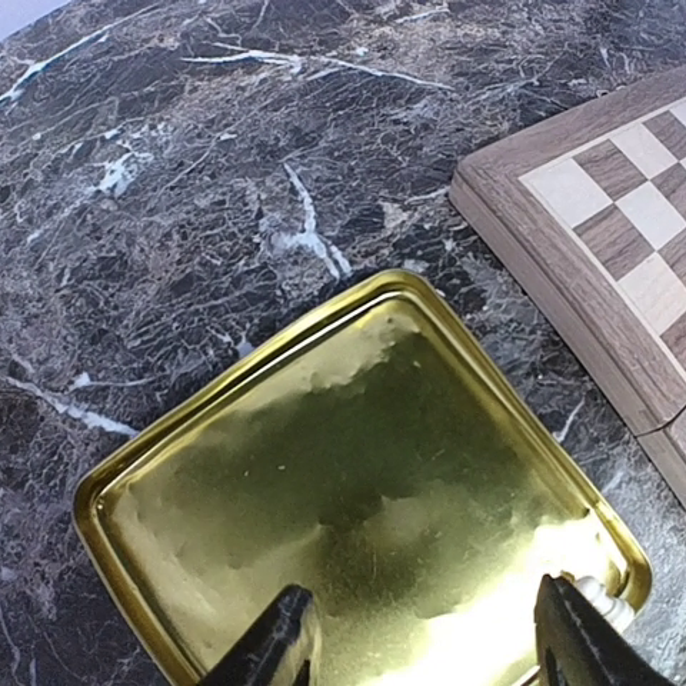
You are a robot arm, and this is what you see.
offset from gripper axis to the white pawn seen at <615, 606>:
right by 3 in, then down by 3 in
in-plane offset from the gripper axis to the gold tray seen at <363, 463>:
left by 1 in, then down by 1 in
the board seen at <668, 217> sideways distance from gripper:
right by 5 in
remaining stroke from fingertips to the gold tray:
3 in
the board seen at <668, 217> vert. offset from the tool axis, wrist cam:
up by 2 in
